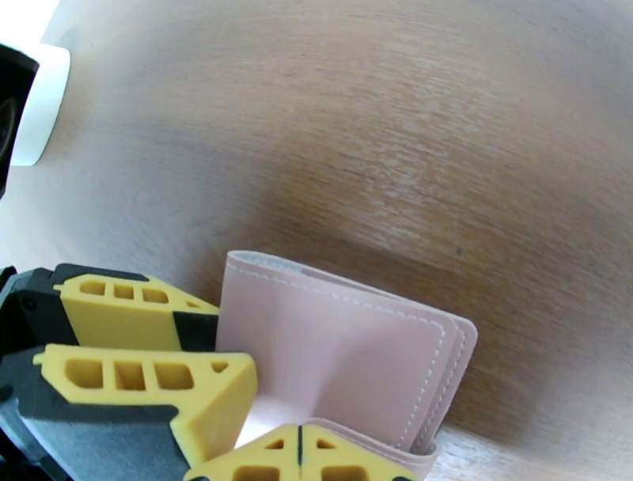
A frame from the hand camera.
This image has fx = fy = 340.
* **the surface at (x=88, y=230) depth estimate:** 16.0 centimeters
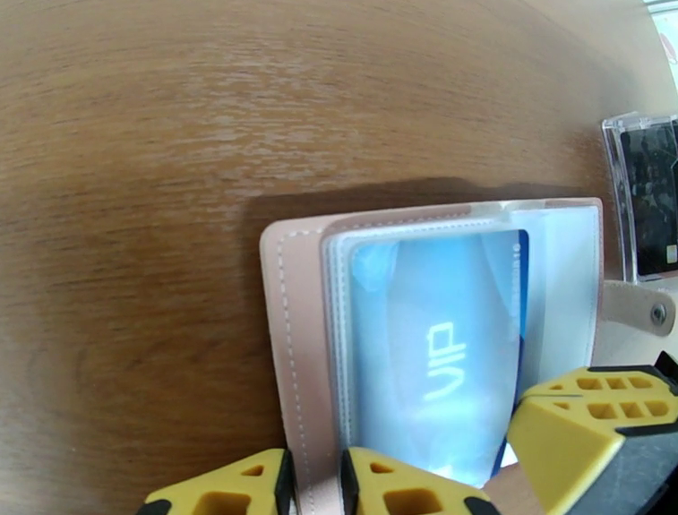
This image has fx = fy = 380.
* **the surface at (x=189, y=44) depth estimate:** 7.0 centimeters
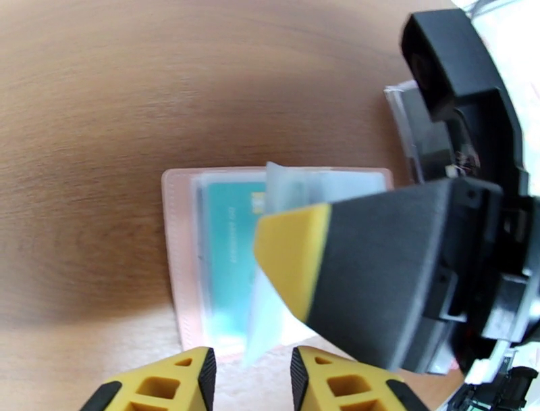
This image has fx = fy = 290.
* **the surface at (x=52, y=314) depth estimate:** 10.9 centimeters
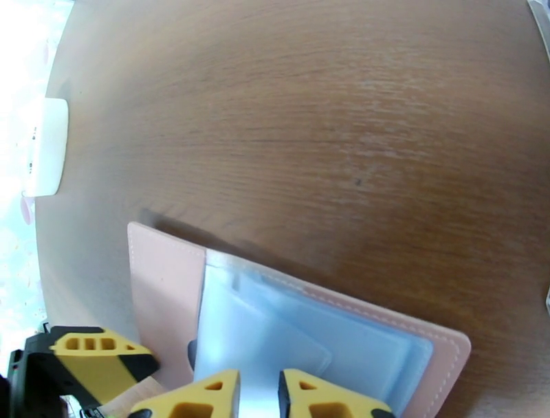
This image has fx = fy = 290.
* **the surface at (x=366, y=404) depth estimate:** 6.4 centimeters
